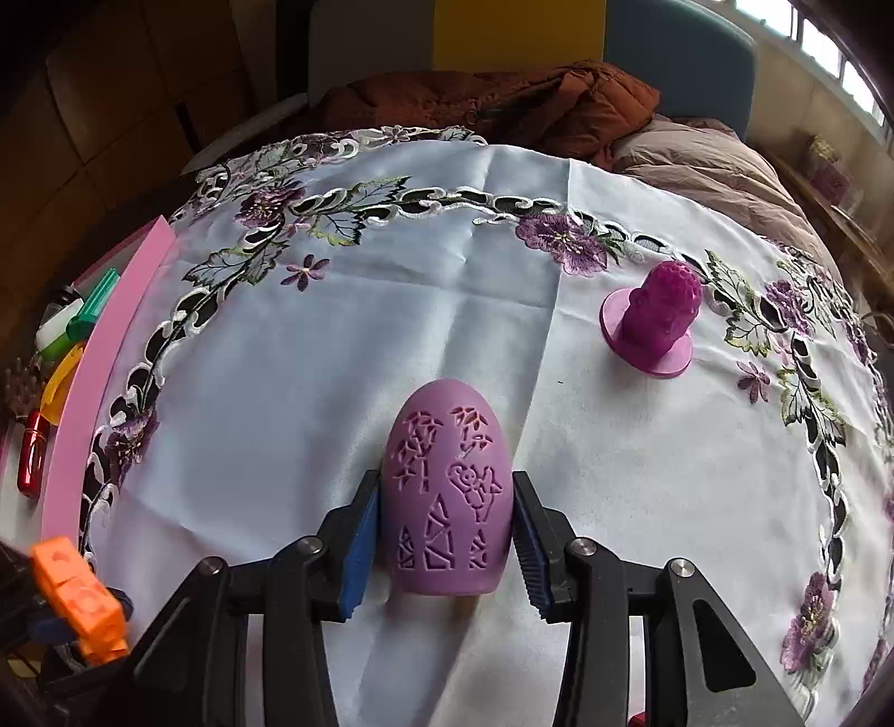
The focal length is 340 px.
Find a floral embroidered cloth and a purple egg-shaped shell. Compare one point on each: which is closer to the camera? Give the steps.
Floral embroidered cloth: pixel (333, 273), depth ≈ 17.4 cm
Purple egg-shaped shell: pixel (448, 463), depth ≈ 10.2 cm
Depths: 10.2 < 17.4
Closer: purple egg-shaped shell
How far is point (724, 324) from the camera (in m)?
0.158
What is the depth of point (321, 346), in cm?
15.2
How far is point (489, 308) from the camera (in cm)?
16.1
